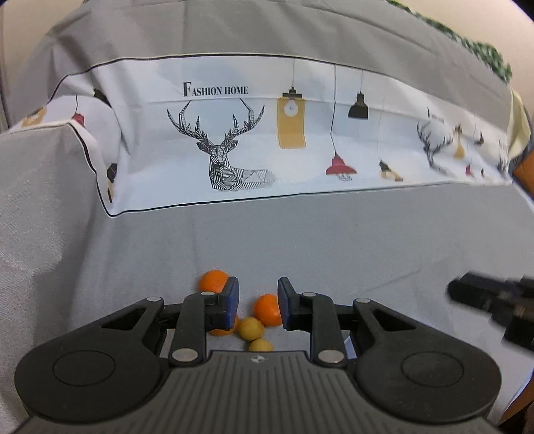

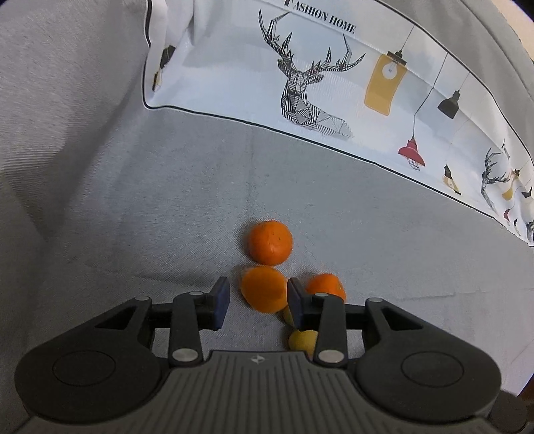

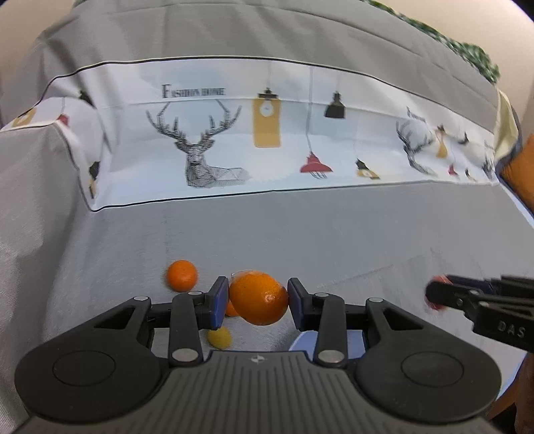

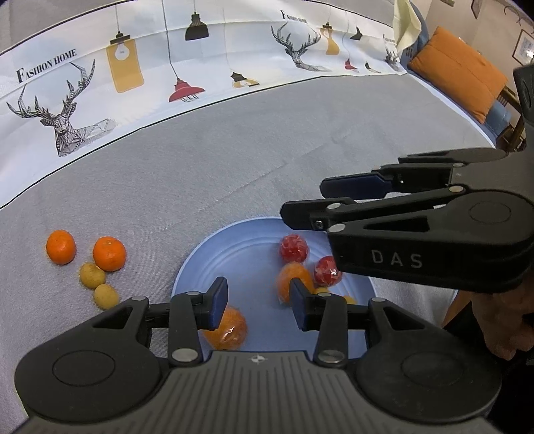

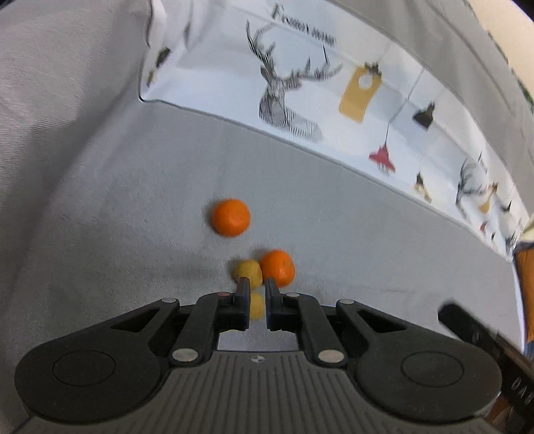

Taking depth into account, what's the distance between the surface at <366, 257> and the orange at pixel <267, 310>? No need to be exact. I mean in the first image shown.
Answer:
19 cm
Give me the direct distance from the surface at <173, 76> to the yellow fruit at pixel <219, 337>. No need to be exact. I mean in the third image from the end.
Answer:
46 cm
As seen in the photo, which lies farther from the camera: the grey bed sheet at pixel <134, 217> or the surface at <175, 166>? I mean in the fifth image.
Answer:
the surface at <175, 166>
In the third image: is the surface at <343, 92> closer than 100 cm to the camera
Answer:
yes
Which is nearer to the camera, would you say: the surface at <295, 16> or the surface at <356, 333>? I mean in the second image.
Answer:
the surface at <356, 333>
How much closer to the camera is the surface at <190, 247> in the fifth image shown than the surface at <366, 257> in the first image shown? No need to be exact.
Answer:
12 cm
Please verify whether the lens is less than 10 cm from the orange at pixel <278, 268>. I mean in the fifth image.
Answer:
no
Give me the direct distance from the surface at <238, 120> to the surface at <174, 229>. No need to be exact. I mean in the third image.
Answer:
28 cm
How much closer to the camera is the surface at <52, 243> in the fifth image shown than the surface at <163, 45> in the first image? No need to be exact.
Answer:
17 cm
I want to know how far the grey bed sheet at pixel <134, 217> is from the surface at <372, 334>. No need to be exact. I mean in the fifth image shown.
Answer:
23 cm
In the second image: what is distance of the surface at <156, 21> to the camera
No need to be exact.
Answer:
17 cm
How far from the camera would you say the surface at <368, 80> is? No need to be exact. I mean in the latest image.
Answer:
40 cm
